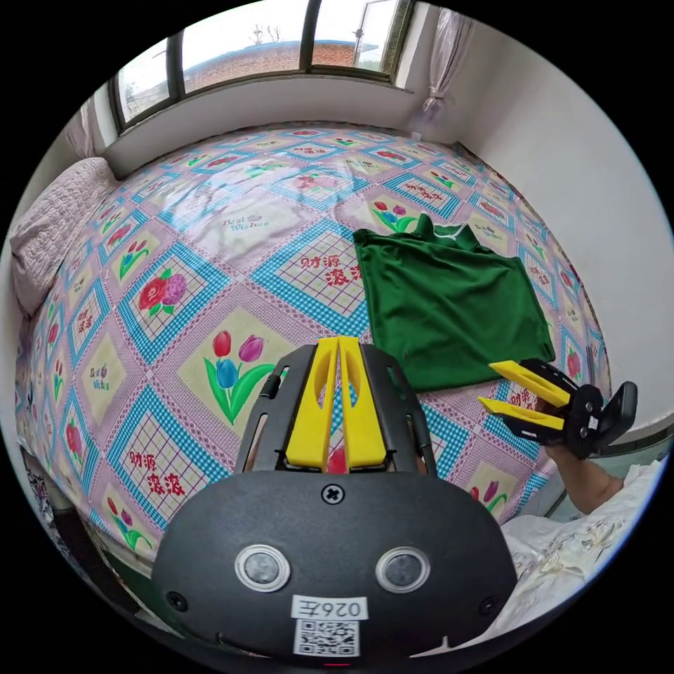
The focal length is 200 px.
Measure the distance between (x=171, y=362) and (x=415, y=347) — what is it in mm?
451

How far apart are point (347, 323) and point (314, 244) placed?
0.202 m

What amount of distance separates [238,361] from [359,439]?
0.960 ft

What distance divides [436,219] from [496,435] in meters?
0.605

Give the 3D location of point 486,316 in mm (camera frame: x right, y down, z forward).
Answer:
(352, -64, 391)

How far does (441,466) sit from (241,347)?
15.69 inches

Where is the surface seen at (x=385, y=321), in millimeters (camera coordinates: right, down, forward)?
(84, -40, 349)

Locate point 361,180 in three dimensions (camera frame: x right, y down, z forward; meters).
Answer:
(0.075, -0.544, 0.528)

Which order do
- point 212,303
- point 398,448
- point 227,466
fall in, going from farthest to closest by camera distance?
1. point 212,303
2. point 227,466
3. point 398,448

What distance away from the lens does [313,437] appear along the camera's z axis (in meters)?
0.069

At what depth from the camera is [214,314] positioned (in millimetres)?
327

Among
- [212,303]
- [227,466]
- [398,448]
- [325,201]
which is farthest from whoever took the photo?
[325,201]

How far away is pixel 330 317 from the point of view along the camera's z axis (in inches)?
13.57

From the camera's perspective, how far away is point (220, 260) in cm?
36.7

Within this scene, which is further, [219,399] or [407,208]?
[407,208]

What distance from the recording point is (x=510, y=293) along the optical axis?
0.435 m

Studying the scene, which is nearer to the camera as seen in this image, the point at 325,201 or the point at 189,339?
the point at 189,339

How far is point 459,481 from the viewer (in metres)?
0.264

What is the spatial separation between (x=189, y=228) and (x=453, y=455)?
2.653 feet

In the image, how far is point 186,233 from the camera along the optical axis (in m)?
0.388

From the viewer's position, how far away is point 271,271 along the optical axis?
1.208ft

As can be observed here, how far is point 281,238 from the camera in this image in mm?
401

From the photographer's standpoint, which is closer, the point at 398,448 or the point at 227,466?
the point at 398,448
